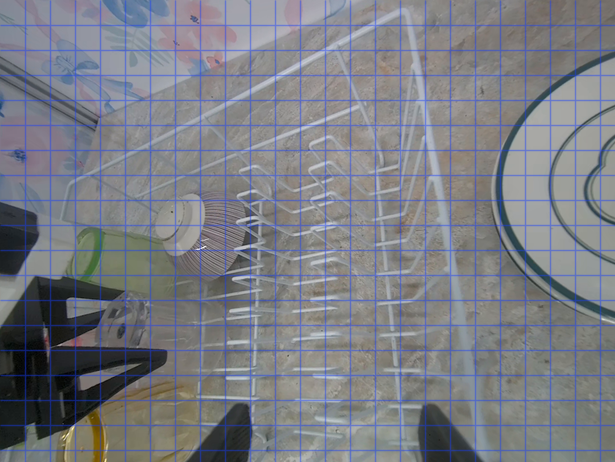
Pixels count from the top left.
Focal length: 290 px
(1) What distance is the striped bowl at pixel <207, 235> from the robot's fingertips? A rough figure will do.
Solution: about 266 mm
